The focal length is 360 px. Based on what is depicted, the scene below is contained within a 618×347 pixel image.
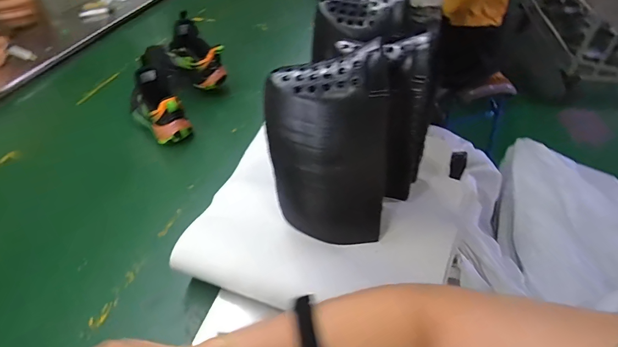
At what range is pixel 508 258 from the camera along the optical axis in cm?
76.5

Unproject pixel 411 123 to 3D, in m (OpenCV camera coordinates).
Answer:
(0.131, -0.064, 0.468)

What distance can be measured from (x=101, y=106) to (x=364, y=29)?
2.707 feet

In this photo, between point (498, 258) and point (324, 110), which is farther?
point (498, 258)

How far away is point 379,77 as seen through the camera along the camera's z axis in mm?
391

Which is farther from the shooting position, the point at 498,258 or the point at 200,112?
the point at 200,112

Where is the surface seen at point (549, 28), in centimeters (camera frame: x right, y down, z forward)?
(131.9, -79.7, 200.1)

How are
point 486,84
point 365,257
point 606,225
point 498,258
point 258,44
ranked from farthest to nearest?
point 258,44
point 486,84
point 606,225
point 498,258
point 365,257

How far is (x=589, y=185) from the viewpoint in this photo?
0.87 m

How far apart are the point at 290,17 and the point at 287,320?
1.33m

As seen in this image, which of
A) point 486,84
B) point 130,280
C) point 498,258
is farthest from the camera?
point 486,84

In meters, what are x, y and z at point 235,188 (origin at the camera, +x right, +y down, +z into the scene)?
(-0.119, 0.024, 0.588)

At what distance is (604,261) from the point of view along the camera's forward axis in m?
0.75

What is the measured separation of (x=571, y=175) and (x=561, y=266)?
25.9 cm

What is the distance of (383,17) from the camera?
0.56 meters

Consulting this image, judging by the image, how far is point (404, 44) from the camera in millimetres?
427

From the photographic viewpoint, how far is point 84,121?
3.348ft

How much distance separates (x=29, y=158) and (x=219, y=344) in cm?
92.7

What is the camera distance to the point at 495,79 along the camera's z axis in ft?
3.95

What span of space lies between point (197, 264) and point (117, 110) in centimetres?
73.6

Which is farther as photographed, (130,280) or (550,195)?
(550,195)

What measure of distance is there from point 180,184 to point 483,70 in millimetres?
1021

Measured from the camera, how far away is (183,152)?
0.79 m
